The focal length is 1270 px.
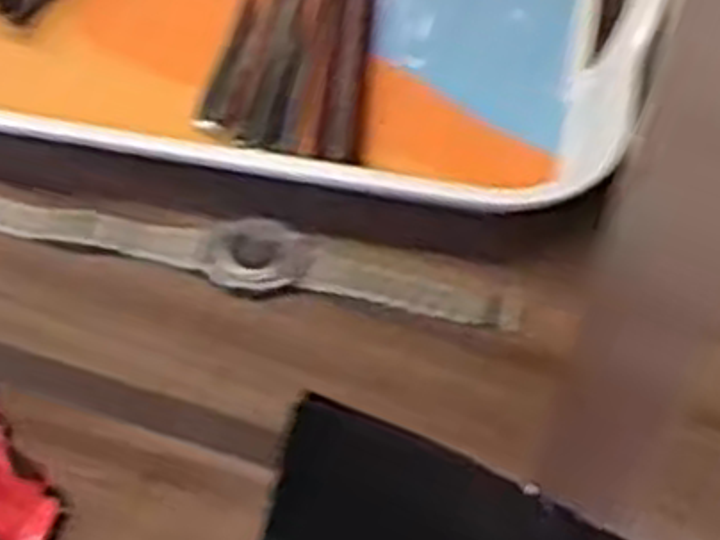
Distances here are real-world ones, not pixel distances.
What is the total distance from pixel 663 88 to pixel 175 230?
9.96 inches

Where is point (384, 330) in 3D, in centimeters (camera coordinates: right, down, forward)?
(0.8, 2.2, 46.0)

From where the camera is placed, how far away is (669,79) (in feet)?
0.86

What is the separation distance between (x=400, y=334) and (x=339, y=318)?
0.074ft

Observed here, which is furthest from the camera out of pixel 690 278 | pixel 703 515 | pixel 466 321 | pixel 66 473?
pixel 66 473

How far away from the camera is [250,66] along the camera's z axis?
0.52m

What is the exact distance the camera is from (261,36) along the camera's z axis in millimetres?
525

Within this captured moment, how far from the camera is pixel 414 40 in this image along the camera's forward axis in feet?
2.33

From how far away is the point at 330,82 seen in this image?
51.7 centimetres

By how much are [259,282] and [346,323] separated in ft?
0.12

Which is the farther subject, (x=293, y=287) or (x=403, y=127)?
(x=403, y=127)

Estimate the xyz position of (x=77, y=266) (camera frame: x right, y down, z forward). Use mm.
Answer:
(-103, -1, 453)

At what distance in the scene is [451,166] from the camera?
52.7cm

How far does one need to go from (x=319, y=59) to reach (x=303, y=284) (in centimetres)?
10.8

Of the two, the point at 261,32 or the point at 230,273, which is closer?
the point at 230,273

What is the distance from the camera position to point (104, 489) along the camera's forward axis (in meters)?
0.86

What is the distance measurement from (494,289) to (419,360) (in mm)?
40

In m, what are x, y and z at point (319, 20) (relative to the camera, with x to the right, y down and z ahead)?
(-0.017, -0.105, 0.533)

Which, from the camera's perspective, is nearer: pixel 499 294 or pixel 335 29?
pixel 499 294

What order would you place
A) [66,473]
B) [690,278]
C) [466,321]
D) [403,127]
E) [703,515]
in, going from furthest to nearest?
[66,473], [403,127], [466,321], [703,515], [690,278]

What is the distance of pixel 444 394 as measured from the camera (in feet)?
1.46

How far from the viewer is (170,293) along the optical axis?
45.7cm
